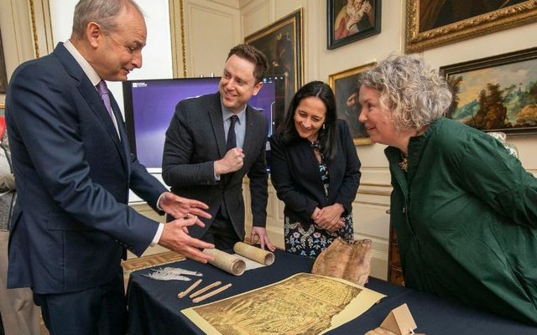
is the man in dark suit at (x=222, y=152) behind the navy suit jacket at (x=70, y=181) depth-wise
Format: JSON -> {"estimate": true}
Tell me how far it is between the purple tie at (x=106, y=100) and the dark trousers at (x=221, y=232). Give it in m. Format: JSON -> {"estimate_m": 0.8}
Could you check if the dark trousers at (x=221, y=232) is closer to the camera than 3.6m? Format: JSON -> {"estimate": true}
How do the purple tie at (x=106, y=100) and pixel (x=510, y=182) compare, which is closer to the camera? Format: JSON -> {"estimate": "pixel (x=510, y=182)"}
